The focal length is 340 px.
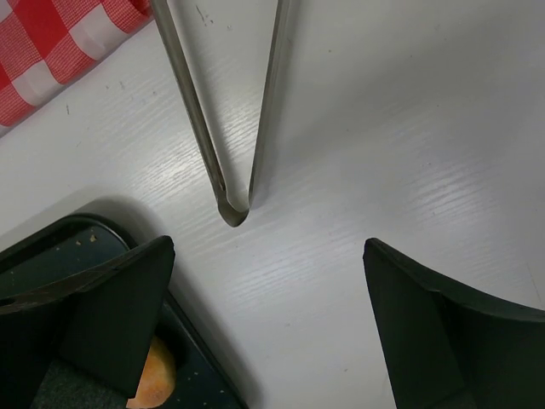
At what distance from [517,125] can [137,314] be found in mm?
222

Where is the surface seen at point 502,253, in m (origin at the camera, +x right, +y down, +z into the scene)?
(0.149, 0.034, 0.221)

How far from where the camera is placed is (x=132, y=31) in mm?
201

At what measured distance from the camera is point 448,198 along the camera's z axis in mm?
214

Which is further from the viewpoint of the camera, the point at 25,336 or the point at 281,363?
the point at 281,363

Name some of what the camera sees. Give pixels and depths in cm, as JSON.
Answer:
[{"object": "tray", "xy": [194, 352], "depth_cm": 28.6}]

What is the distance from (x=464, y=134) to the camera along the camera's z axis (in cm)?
20.0

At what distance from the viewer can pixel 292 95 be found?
20.6 cm

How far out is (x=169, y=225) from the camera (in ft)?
0.82

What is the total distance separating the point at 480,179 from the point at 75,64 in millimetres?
264

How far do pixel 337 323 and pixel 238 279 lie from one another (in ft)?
0.27

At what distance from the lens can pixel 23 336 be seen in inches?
2.55

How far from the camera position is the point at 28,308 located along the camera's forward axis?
7.1cm

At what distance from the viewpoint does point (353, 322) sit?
0.26 m

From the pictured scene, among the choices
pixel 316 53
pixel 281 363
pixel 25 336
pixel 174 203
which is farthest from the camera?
pixel 281 363

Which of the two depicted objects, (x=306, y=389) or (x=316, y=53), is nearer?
(x=316, y=53)

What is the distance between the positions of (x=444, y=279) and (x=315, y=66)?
14.9 cm

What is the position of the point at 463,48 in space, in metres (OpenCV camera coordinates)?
(0.103, -0.086, 0.185)
